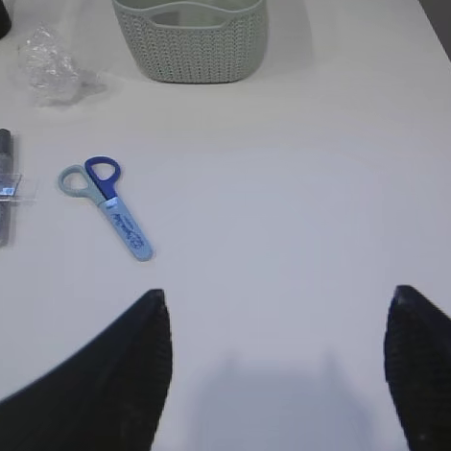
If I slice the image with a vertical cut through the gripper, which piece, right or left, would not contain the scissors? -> right
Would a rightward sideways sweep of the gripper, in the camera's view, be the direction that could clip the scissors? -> no
